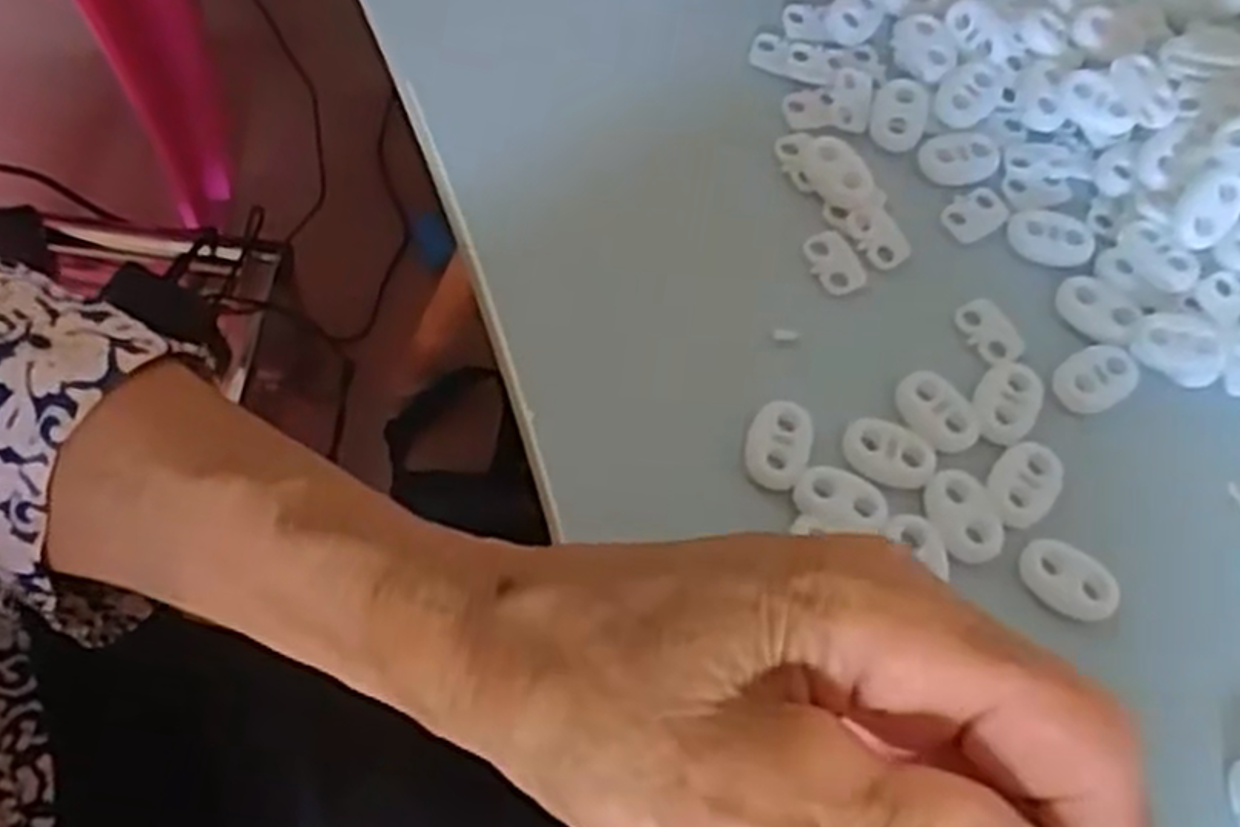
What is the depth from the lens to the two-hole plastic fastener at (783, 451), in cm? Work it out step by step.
Edges: (778, 400), (778, 492)
Actual size parallel to the image plane ~ 2.3 cm
Apparent size = 492 - 400 = 92 px
Focal length ~ 1200 px
Distance from the camera = focal length * actual size / apparent size = 1200 * 2.3 / 92 = 30.0 cm
